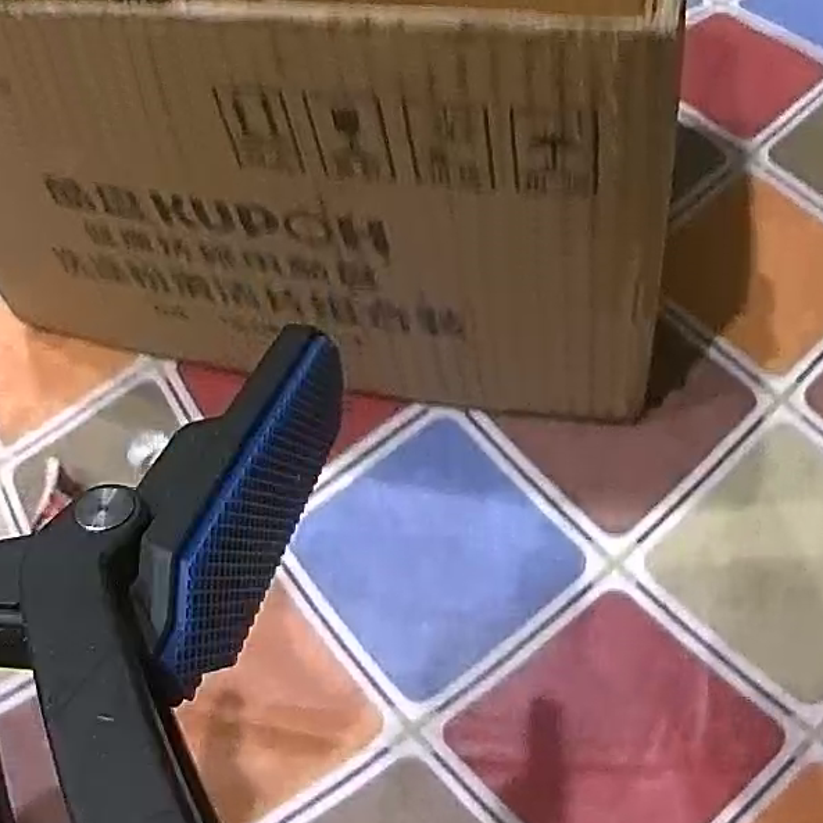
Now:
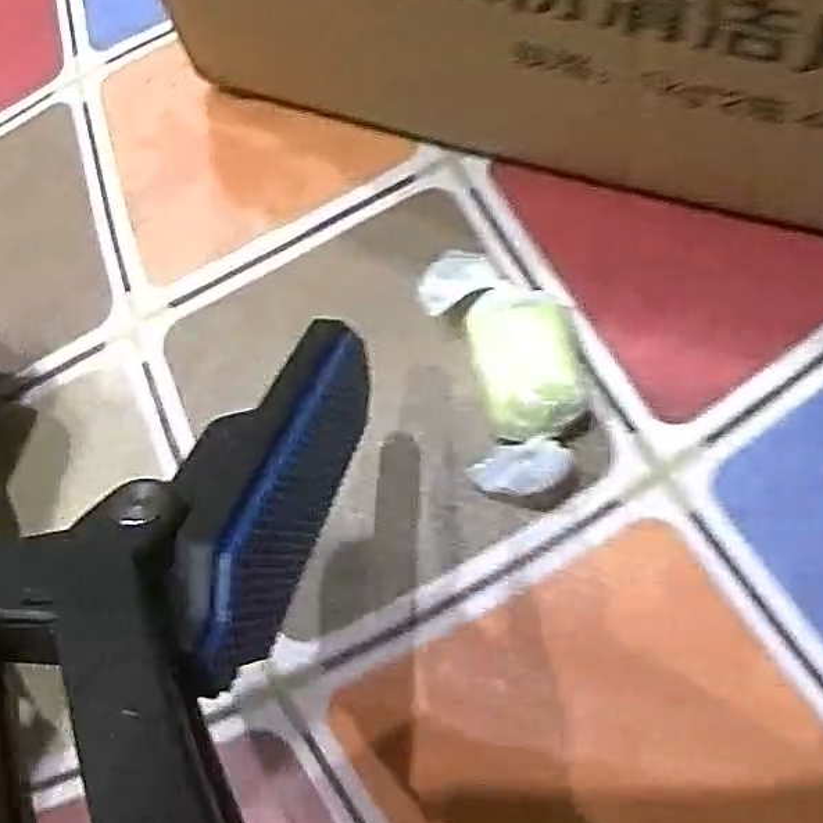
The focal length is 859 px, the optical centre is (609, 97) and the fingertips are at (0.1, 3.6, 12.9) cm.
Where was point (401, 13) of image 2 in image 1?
[100, 290]
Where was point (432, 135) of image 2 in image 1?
[144, 349]
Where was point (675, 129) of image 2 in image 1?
[246, 341]
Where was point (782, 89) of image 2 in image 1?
[271, 320]
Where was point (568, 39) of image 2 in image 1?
[171, 301]
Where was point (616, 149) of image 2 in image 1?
[229, 353]
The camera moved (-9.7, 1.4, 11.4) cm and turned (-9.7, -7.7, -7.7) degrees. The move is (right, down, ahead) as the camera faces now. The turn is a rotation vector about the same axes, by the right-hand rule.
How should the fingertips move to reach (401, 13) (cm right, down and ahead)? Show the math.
In image 1: (100, 290)
Lens distortion: too large to triangulate
Depth ≈ 14.2 cm
Right of the camera = (x − centre x) × depth / focal length = (401 − 609) × 14.2 / 859 = -3.4 cm
Down from the camera = (y − centre y) × depth / focal length = (13 − 97) × 14.2 / 859 = -1.4 cm
From the fingertips = (right, down, depth) − fingertips = (-3.4, -1.4, 14.2) − (0.1, 3.6, 12.9) = (-3.5, -5.0, 1.3) cm
If I closed now, would that point be between the fingertips? no
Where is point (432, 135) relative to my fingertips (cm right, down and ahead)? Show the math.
In image 1: (144, 349)
Lens distortion: too large to triangulate
Depth ≈ 17.0 cm
Right of the camera = (x − centre x) × depth / focal length = (432 − 609) × 17.0 / 859 = -3.5 cm
Down from the camera = (y − centre y) × depth / focal length = (135 − 97) × 17.0 / 859 = 0.8 cm
From the fingertips = (right, down, depth) − fingertips = (-3.5, 0.8, 17.0) − (0.1, 3.6, 12.9) = (-3.6, -2.8, 4.1) cm
If I closed now, would that point be between the fingertips? no
